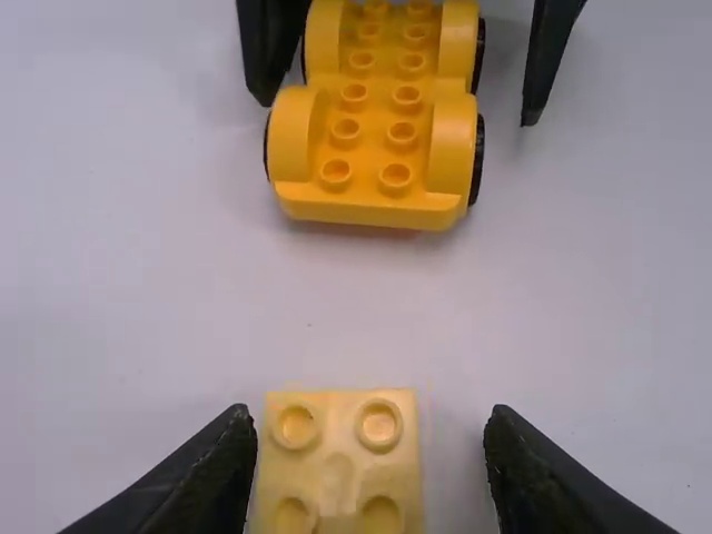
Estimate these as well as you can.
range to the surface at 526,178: 14.4 centimeters
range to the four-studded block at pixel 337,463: 8.5 centimeters
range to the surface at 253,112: 16.6 centimeters
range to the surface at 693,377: 10.9 centimeters
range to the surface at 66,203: 14.8 centimeters
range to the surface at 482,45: 14.5 centimeters
